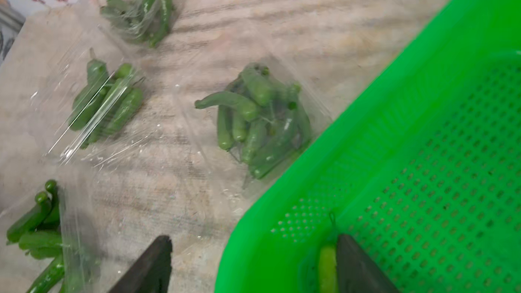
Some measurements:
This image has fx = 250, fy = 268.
please estimate depth for the pepper seen at 327,283
Measure in m. Answer: 0.220
How big a vertical shift, in the end effector's frame, aims the gripper at the pepper seen at 327,283 in m? Answer: 0.138 down
Tell me the sideways offset of the pepper seen at 327,283 relative to the end effector. Measure in m. Answer: 0.065 to the right
